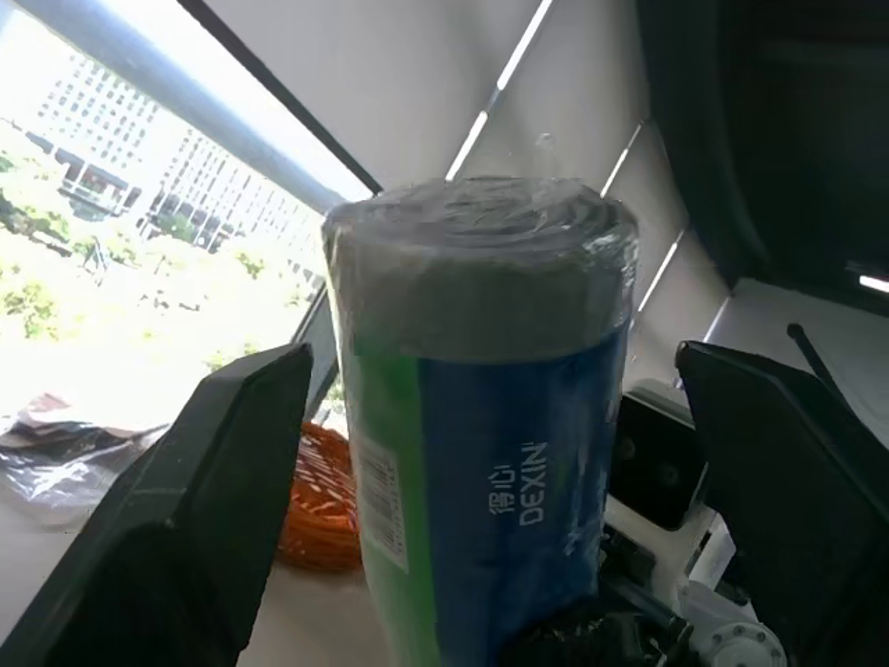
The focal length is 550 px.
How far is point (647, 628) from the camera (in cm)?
16.3
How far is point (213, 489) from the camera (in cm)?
6.4
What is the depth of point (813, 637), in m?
0.07
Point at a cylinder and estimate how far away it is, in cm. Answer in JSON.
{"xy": [482, 291], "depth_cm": 8.0}
